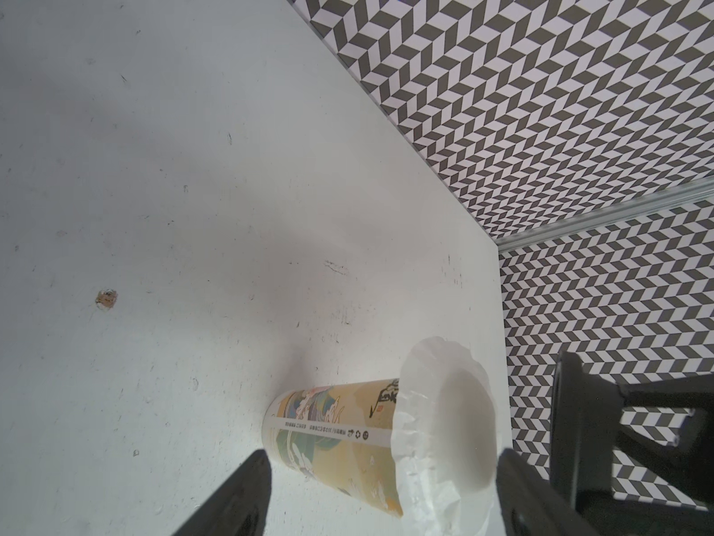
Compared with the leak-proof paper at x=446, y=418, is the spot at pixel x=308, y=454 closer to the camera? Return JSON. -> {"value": false}
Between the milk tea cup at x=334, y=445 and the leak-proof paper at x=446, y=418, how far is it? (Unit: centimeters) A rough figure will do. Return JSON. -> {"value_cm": 7}
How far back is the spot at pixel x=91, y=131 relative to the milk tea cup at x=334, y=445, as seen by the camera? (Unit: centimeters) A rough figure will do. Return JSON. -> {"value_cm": 3}
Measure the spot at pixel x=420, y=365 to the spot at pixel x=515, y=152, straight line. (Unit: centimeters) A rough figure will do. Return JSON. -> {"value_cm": 59}
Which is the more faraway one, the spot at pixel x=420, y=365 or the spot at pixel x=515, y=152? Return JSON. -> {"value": "spot at pixel x=515, y=152"}
